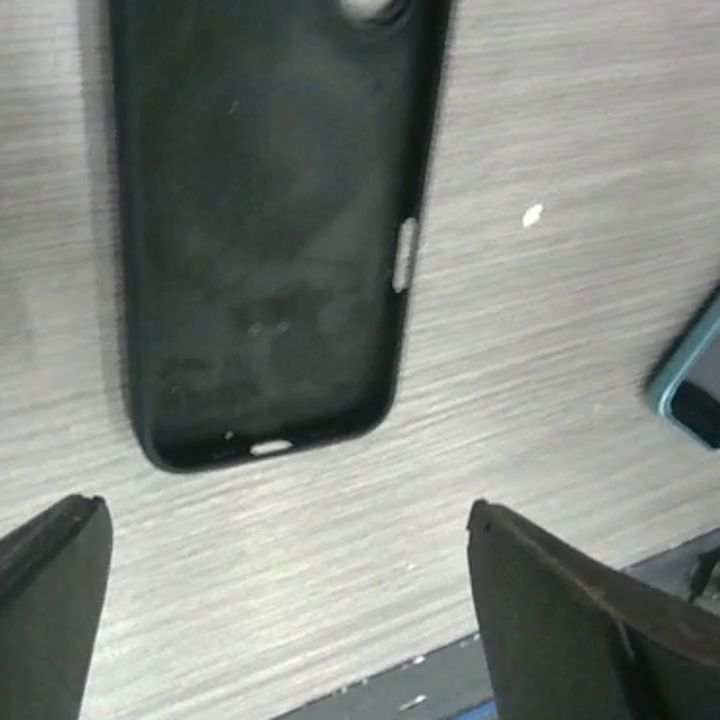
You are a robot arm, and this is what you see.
Question: Looking at this frame, how far are the fingertips from the matte black phone case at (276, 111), in centimetres? Digits only.
Answer: 9.1

